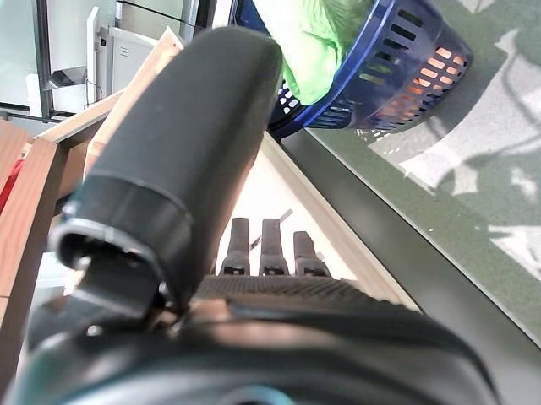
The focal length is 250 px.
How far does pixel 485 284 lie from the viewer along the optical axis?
42.9cm

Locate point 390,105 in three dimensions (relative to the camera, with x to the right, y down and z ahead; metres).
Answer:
(0.230, -0.161, 0.417)

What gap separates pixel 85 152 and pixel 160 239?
2.420 ft

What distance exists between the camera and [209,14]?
1633 millimetres

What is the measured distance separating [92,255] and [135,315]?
16 mm

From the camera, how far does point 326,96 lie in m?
0.338

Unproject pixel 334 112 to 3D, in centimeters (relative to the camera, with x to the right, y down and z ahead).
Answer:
(12.4, -13.2, 36.9)

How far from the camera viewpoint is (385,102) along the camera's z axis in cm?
40.1

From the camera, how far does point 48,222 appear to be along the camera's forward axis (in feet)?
1.530

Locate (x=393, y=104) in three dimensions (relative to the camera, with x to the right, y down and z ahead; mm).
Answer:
(236, -163, 418)

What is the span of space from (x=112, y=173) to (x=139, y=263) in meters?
0.020

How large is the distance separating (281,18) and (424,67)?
0.225 metres

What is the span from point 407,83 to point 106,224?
0.467m

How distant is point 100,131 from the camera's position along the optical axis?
633mm

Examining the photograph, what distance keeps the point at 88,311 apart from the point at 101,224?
17 mm

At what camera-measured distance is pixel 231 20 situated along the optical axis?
1.942 feet

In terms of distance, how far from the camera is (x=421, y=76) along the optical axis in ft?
1.260

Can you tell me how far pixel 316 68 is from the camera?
0.331 m
